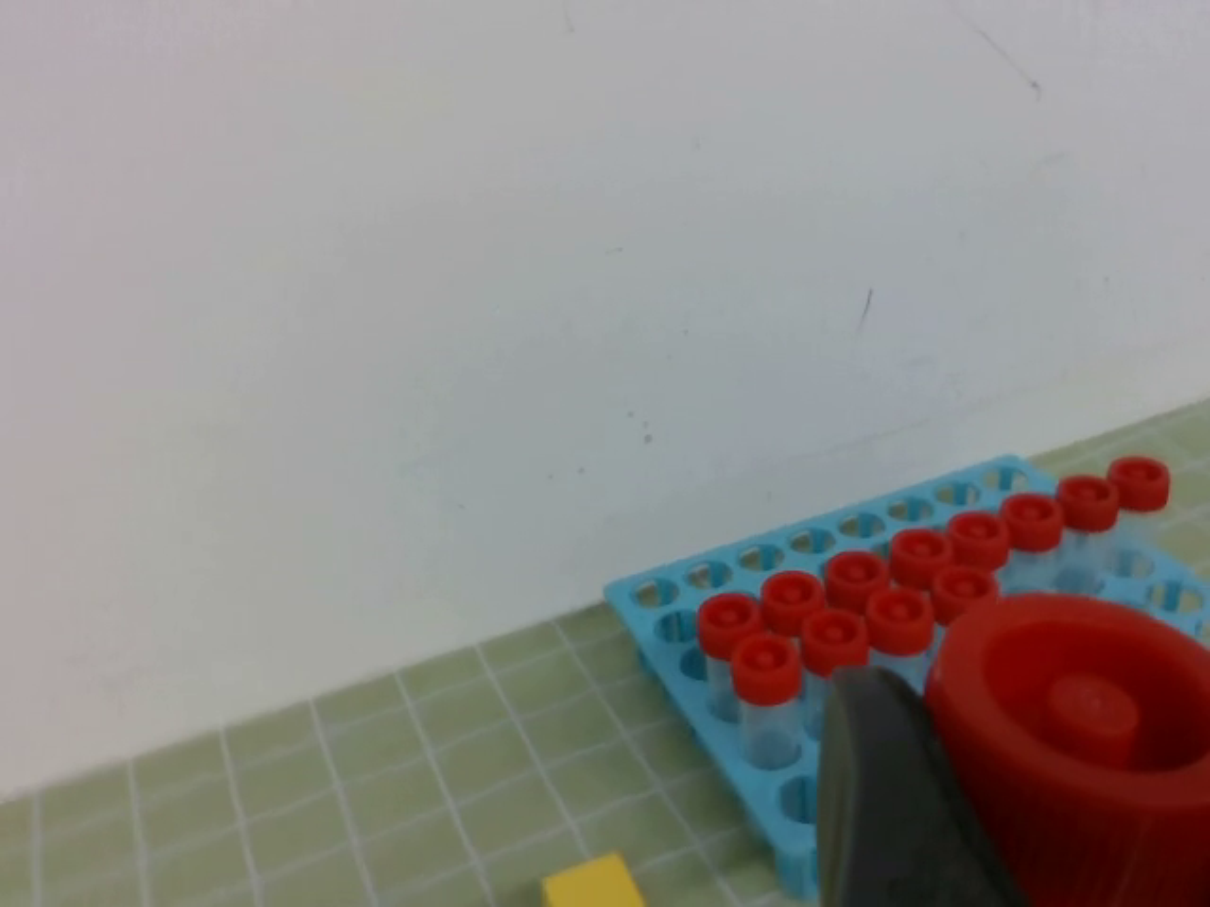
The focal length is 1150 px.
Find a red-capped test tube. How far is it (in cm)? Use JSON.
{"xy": [766, 669], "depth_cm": 51.8}
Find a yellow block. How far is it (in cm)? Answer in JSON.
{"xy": [598, 879], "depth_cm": 51.7}
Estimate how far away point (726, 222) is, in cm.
62.7
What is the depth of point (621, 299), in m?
0.628
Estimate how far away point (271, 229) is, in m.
0.549
